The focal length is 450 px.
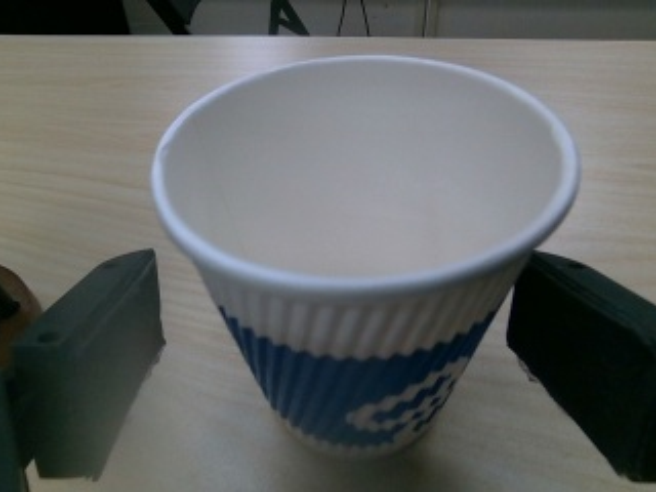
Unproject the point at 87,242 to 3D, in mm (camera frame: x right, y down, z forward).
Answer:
(-116, -1, 206)

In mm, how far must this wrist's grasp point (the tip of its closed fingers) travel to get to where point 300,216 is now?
16

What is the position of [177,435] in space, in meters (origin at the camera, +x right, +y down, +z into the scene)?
(-0.048, 0.060, 0.138)

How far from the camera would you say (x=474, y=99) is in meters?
0.105

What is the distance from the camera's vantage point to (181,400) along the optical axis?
146 mm

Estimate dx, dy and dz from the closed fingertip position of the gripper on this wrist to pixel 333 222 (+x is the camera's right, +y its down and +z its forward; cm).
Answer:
(0.1, -1.3, 0.8)

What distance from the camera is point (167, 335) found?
0.166 m

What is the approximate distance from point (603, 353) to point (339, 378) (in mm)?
44

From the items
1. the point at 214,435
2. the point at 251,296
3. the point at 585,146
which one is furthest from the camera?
the point at 585,146

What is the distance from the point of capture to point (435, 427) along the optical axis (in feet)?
0.451

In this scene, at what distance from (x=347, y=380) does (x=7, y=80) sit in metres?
0.436

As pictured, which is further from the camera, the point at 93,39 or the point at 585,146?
the point at 93,39

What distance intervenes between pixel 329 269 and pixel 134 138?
0.687ft

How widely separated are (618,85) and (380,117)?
0.817 ft

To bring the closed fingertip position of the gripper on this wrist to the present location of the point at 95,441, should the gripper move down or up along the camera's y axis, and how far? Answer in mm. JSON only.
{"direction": "down", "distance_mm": 25}

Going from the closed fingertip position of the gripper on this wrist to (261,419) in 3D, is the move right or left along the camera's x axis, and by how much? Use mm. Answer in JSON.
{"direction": "left", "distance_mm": 22}

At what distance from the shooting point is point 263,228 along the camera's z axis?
121 millimetres

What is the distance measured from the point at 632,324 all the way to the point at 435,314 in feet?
0.097

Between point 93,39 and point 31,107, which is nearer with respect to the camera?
point 31,107

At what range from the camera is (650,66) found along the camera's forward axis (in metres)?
0.308

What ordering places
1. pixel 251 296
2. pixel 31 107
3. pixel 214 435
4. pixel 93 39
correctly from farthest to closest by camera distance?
pixel 93 39, pixel 31 107, pixel 214 435, pixel 251 296

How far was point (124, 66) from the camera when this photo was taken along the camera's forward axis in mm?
371

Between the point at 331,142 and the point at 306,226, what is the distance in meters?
0.026

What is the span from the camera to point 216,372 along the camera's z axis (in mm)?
154

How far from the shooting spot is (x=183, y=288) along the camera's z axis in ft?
0.600

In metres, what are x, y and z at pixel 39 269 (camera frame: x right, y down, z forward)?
(-0.132, 0.011, 0.195)

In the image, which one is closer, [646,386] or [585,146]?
[646,386]
